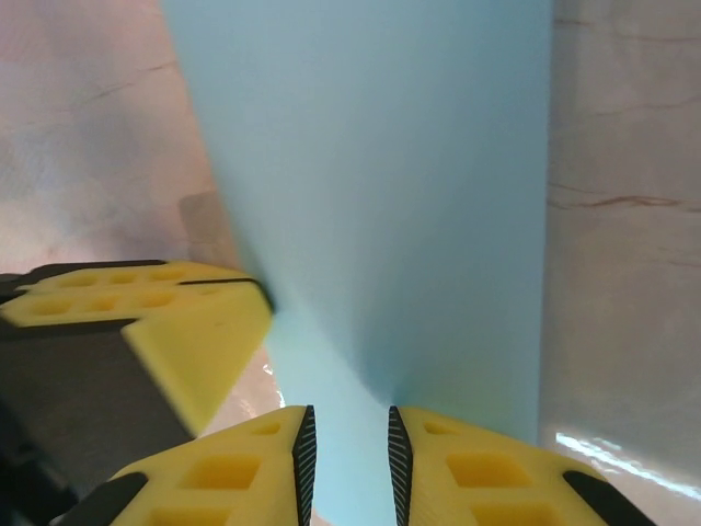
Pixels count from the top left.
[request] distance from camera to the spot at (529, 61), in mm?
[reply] 65
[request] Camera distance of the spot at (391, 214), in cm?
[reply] 9.1
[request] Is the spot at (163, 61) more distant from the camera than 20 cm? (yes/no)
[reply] no
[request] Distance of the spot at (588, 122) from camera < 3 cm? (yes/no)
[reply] no
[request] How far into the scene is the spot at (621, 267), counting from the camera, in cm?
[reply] 7.1
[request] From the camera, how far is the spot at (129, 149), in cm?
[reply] 14.2
